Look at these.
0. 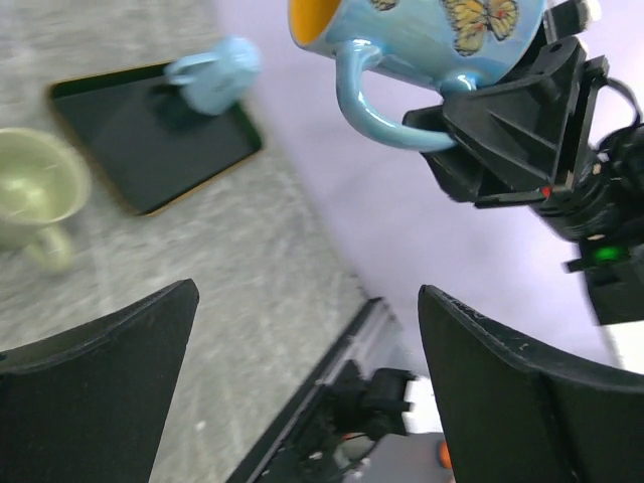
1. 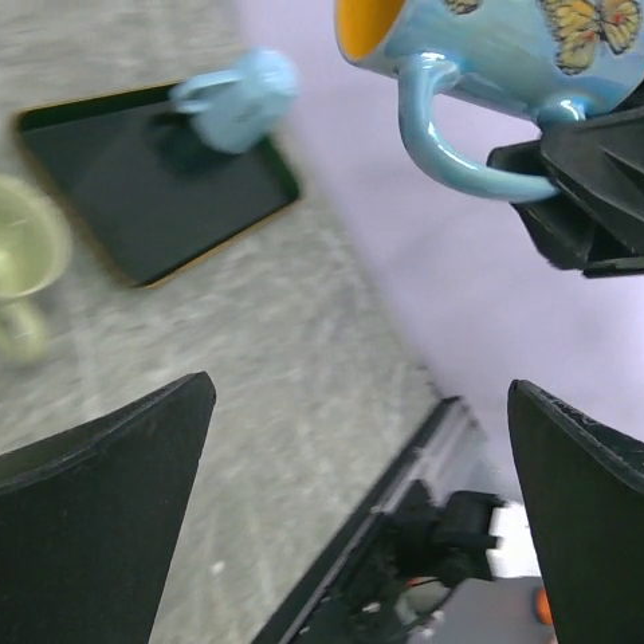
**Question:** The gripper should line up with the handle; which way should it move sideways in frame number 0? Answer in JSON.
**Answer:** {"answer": "left"}

